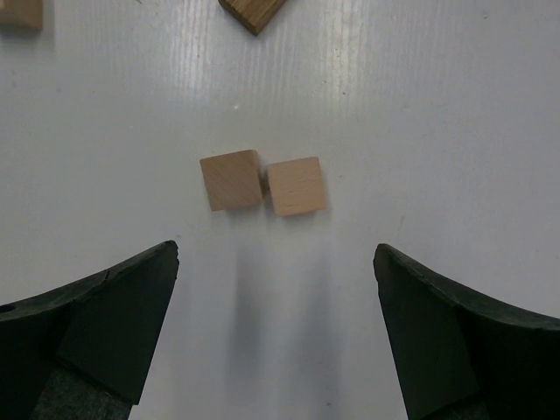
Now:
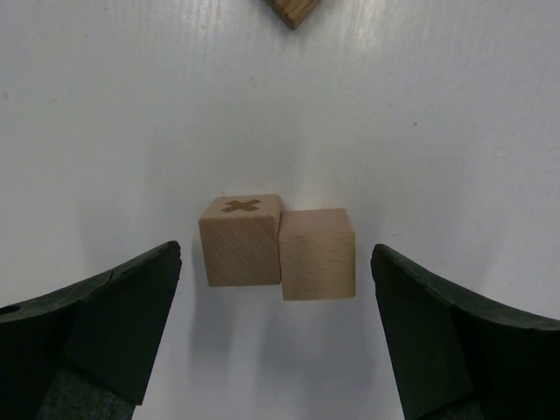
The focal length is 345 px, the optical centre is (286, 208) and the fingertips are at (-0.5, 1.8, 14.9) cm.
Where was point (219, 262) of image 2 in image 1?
[217, 190]
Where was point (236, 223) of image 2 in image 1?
[227, 159]
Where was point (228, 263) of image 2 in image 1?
[224, 190]
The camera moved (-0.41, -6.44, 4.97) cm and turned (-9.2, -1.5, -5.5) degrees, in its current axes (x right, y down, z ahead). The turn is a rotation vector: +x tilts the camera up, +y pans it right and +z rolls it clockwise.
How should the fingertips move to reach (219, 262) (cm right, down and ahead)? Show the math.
Match in image 1: (217, 190)
Lens distortion: small
Without the rotation = (217, 190) rotated by (9.2, 1.5, 5.5) degrees = (230, 128)
Parallax in y = 128 - 262 = -134 px
Pixels from centre = 128 - 208 = -80 px
Depth = (focal length · move down - pixels from centre · move ahead) / parallax = (345 · (-6.44) - (-80) · 4.97) / (-134) = (-2221.8 - (-397.6)) / (-134) = -1824.2 / (-134) = 13.6 cm
Right of the camera = (x - centre x) · depth / focal length = (219 - 286) · 13.6 / 345 = -2.6 cm
Down from the camera = (y - centre y) · depth / focal length = (262 - 208) · 13.6 / 345 = 2.1 cm
From the fingertips = (right, down, depth) - fingertips = (-2.6, 2.1, 13.6) - (-0.5, 1.8, 14.9) = (-2.1, 0.3, -1.3) cm
Between the fingers? maybe
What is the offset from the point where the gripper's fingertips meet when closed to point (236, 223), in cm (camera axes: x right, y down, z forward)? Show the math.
Match in image 1: (227, 159)
Lens distortion: small
Without the rotation = (227, 159) rotated by (9.2, 1.5, 5.5) degrees = (242, 96)
Parallax in y = 96 - 223 = -127 px
Pixels from centre = 96 - 208 = -112 px
Depth = (focal length · move down - pixels from centre · move ahead) / parallax = (345 · (-6.44) - (-112) · 4.97) / (-127) = (-2221.8 - (-556.64)) / (-127) = -1665.16 / (-127) = 13.1 cm
Right of the camera = (x - centre x) · depth / focal length = (236 - 286) · 13.1 / 345 = -1.9 cm
Down from the camera = (y - centre y) · depth / focal length = (223 - 208) · 13.1 / 345 = 0.6 cm
From the fingertips = (right, down, depth) - fingertips = (-1.9, 0.6, 13.1) - (-0.5, 1.8, 14.9) = (-1.4, -1.2, -1.8) cm
Between the fingers? no
